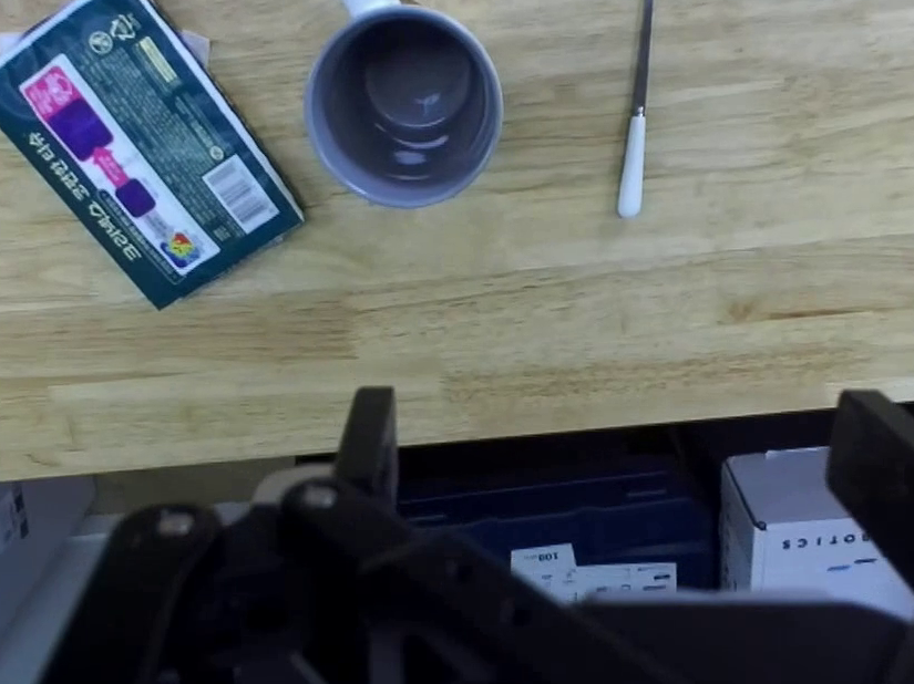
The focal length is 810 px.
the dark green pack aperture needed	4.3 inches.
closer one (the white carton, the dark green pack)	The dark green pack.
